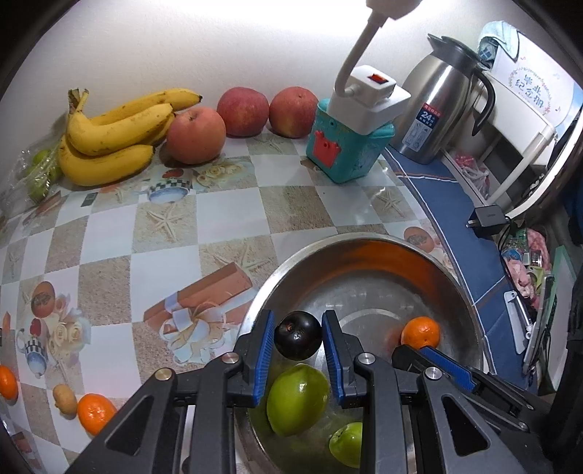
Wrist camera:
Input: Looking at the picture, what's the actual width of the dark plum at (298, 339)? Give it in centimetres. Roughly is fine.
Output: 3 cm
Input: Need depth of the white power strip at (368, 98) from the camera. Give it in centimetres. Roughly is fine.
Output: 15 cm
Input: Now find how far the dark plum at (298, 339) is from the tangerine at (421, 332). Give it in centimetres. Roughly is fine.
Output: 11 cm
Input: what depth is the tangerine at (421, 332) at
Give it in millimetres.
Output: 157 mm
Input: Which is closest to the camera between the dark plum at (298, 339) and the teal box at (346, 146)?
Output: the dark plum
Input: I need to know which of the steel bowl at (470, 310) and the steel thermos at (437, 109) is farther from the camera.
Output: the steel thermos
